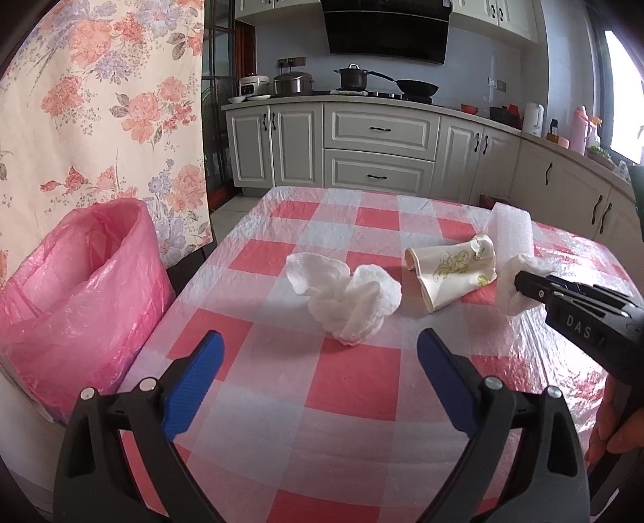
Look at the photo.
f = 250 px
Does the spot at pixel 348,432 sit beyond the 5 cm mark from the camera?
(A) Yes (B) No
A
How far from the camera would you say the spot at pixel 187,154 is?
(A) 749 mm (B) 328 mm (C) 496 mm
C
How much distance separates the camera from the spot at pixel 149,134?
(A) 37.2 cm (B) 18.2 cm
A
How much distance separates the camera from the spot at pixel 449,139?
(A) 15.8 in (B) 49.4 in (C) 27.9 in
B
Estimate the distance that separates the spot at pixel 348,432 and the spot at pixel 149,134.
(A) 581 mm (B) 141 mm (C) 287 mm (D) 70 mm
A
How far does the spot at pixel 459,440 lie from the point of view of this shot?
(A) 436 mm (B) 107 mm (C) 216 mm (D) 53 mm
B
